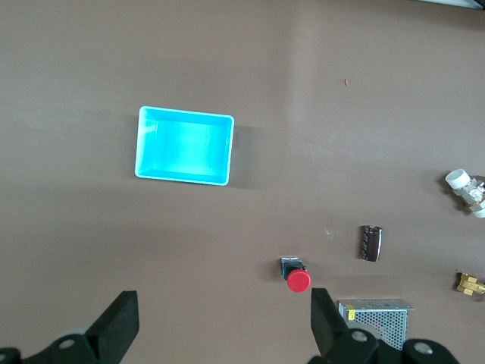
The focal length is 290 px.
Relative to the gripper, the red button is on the right.
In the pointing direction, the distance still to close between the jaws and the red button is two hundred ninety-nine millimetres.
